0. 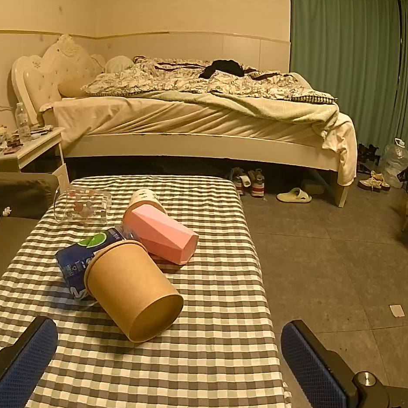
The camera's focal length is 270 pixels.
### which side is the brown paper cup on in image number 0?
left

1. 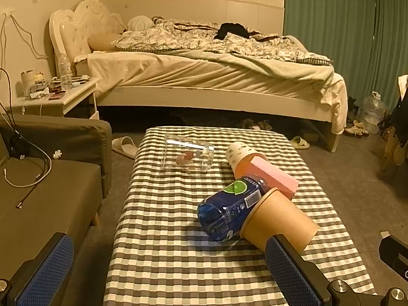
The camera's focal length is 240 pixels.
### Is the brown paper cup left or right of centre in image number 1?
right

